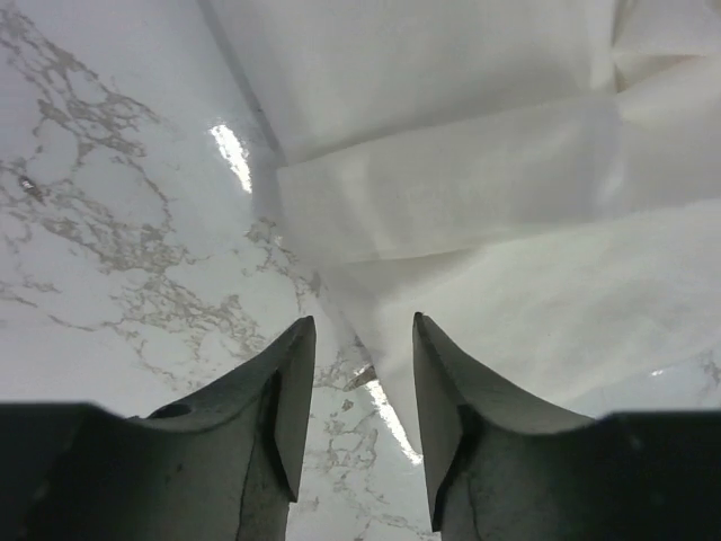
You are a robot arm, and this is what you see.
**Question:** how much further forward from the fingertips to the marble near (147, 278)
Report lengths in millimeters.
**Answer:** about 29 mm

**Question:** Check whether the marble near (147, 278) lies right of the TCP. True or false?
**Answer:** false

